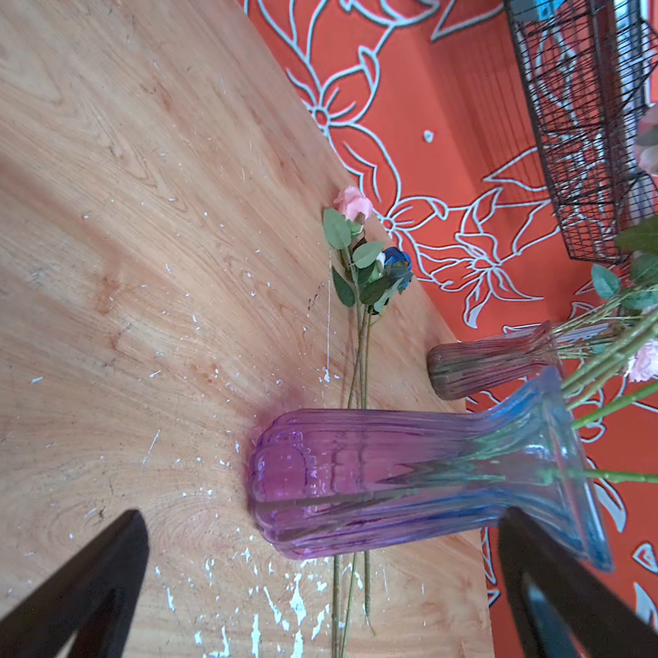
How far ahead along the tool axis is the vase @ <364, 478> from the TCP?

Approximately 4.3 in

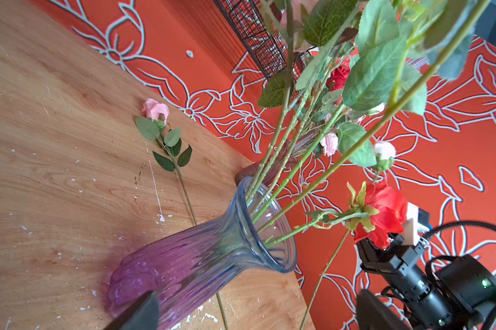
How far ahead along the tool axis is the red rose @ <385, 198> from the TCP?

Approximately 6.9 in

